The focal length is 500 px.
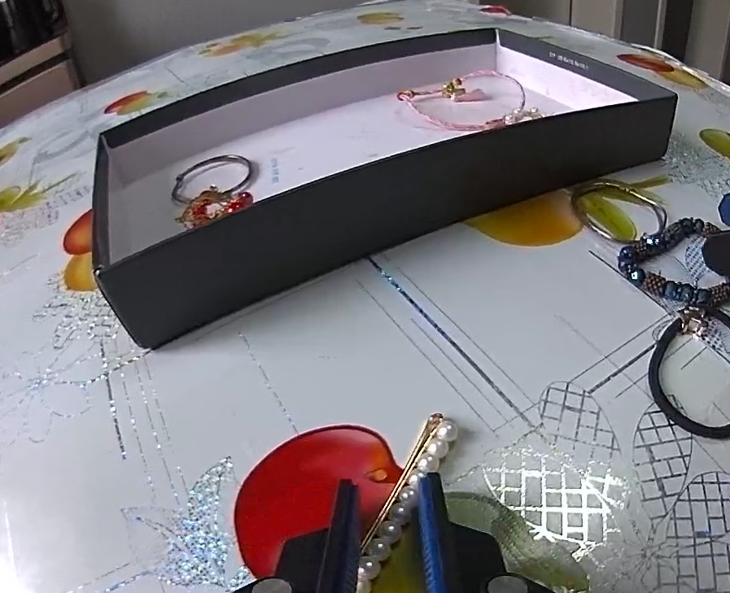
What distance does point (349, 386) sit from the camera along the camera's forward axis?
0.510 ft

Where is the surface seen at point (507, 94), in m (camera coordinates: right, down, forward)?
(0.097, -0.146, 0.326)

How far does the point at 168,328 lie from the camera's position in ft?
0.578

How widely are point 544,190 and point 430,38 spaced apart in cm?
17.6

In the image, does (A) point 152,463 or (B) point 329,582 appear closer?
(B) point 329,582

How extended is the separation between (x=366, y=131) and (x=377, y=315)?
0.156 m

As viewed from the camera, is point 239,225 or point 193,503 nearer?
point 193,503

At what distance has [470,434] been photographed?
0.450ft

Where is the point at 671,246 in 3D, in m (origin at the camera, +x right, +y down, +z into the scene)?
(0.134, -0.026, 0.191)

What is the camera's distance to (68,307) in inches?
8.27

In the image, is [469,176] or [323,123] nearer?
[469,176]

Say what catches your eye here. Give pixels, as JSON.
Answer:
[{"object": "pearl hair clip", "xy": [408, 495]}]

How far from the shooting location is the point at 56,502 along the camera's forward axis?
0.133 metres

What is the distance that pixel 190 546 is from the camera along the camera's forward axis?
120 mm

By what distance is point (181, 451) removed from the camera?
0.472 ft

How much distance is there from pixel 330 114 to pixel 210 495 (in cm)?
26.0

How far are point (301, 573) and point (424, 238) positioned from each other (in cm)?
15.3

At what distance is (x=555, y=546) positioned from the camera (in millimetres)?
109
